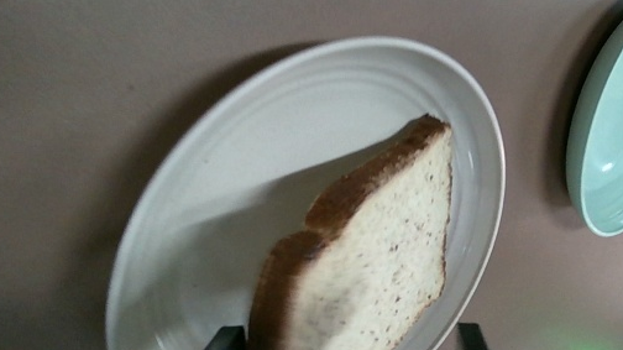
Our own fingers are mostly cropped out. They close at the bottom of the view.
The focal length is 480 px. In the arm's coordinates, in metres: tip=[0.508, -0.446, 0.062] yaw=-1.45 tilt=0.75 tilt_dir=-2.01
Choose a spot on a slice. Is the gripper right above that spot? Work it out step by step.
Slice: pixel (356, 288)
Going straight down, the gripper lands at: (336, 327)
Offset right in the picture ~ 0.013 m
Offset up in the picture ~ 0.007 m
Picture right, in the arm's axes = (cos(yaw), sin(yaw)) = (cos(-1.45), sin(-1.45)) = (0.121, -0.993)
Picture up, in the arm's axes = (-sin(yaw), cos(yaw)) = (0.993, 0.121)
Move = offset right * picture right + offset up * picture up = 0.013 * (0.121, -0.993) + 0.007 * (0.993, 0.121) = (0.009, -0.012) m
Target = tip + move = (0.508, -0.446) + (0.009, -0.012) = (0.517, -0.458) m
Length of the move = sqrt(0.009**2 + (-0.012)**2) = 0.015 m
Lined up (within 0.02 m)? 0.015 < 0.02, so yes
